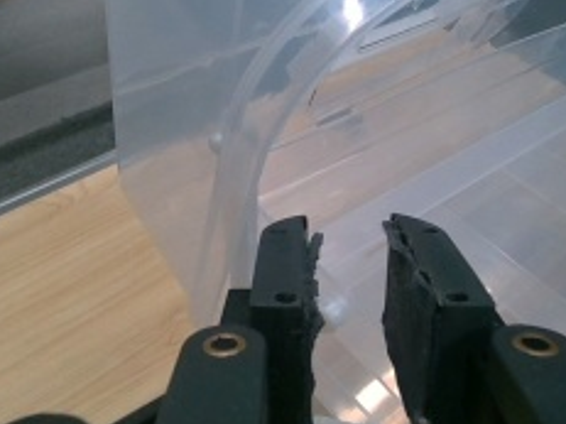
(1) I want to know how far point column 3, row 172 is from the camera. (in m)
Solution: Point column 3, row 172 lies at roughly 1.32 meters from the camera.
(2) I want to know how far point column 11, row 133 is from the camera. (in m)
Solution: Point column 11, row 133 lies at roughly 1.40 meters from the camera.
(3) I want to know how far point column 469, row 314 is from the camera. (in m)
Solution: Point column 469, row 314 lies at roughly 0.08 meters from the camera.
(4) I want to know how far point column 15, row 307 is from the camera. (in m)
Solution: Point column 15, row 307 lies at roughly 0.37 meters from the camera.
